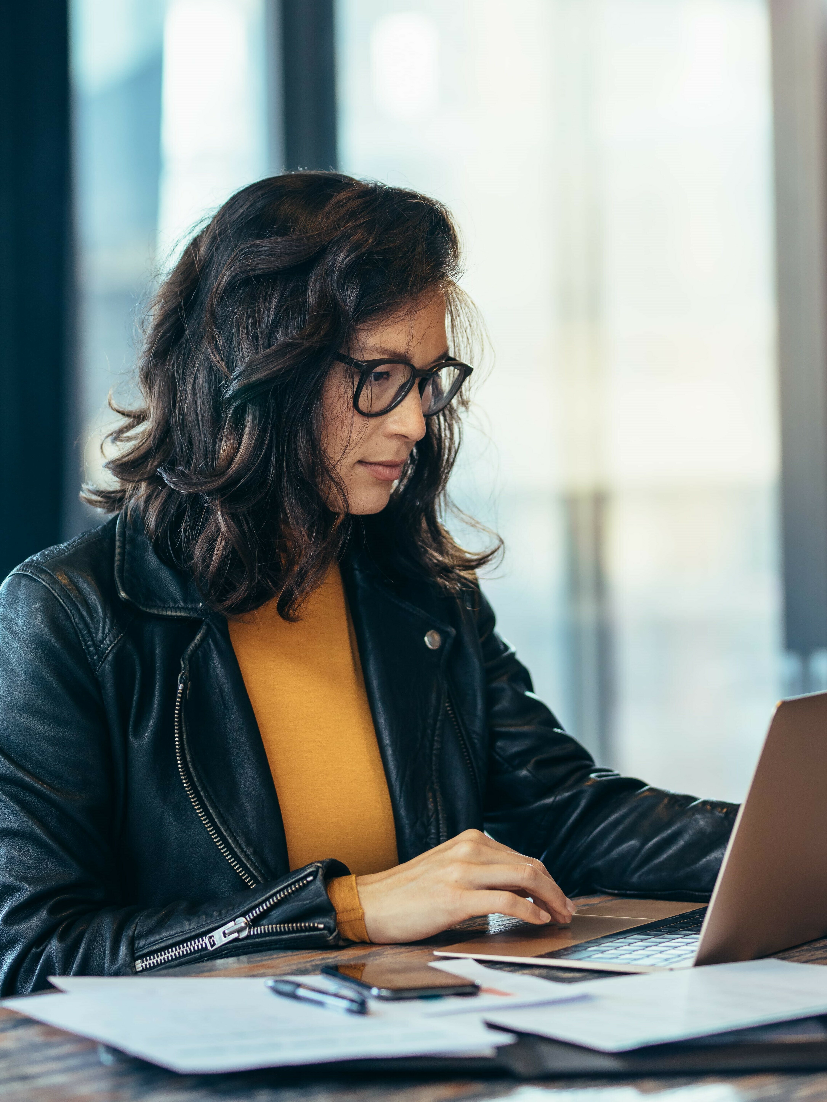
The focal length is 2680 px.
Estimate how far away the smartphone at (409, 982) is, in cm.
183.4
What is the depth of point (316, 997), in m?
1.76
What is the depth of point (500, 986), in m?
1.79
